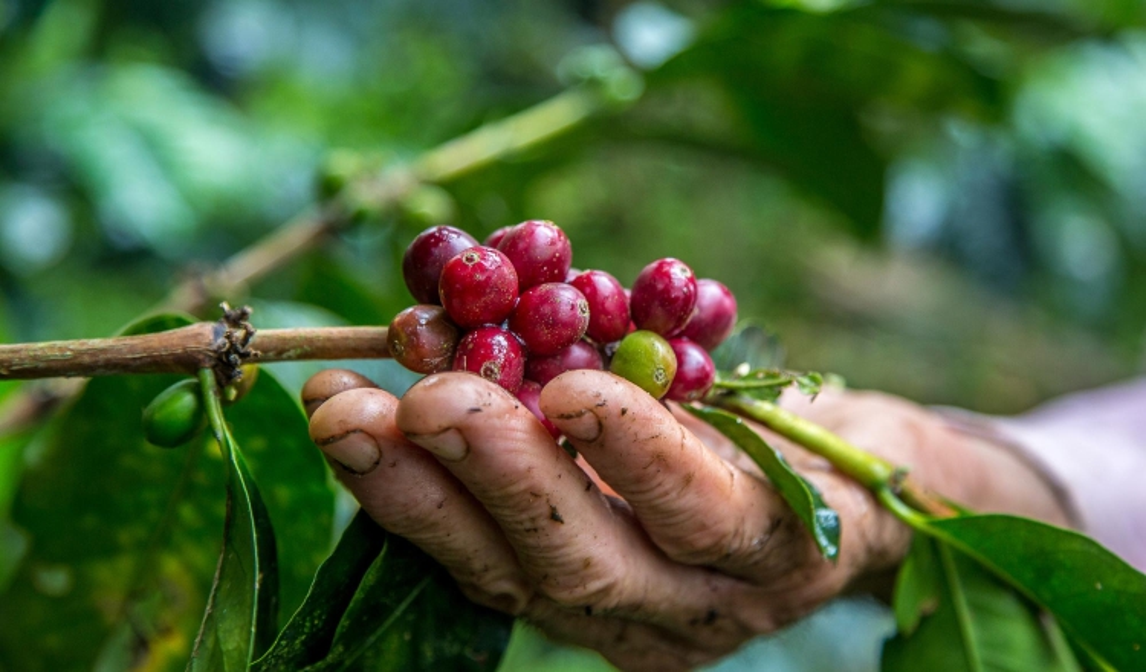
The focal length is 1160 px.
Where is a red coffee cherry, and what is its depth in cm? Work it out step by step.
Location: (479, 287)
Endpoints: (453, 319), (503, 255)
Apparent size = sqrt((503 - 453)^2 + (319 - 255)^2) = 81 px
Physical size ≈ 1.5 cm
Depth = focal length * physical size / apparent size = 1160 * 1.5 / 81 = 21.5 cm
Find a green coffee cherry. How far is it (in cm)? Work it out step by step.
Location: (645, 362)
Endpoints: (621, 341), (671, 384)
Apparent size = sqrt((671 - 621)^2 + (384 - 341)^2) = 66 px
Physical size ≈ 1.2 cm
Depth = focal length * physical size / apparent size = 1160 * 1.2 / 66 = 21.1 cm
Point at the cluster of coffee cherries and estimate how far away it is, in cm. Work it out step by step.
Location: (553, 315)
Endpoints: (410, 290), (725, 336)
Apparent size = sqrt((725 - 410)^2 + (336 - 290)^2) = 318 px
Physical size ≈ 6.0 cm
Depth = focal length * physical size / apparent size = 1160 * 6.0 / 318 = 21.9 cm
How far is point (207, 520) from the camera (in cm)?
25.9
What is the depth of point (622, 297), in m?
0.228
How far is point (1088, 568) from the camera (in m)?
0.243
